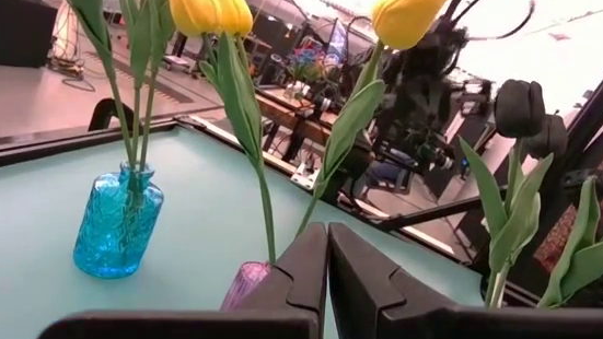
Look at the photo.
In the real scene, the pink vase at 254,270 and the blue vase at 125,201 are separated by 13.5 centimetres, point to point.
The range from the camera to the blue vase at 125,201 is 32.4 centimetres.
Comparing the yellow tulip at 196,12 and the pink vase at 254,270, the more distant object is the pink vase.
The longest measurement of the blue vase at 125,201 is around 11.0 centimetres.
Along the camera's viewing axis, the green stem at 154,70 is 31.5 centimetres out.
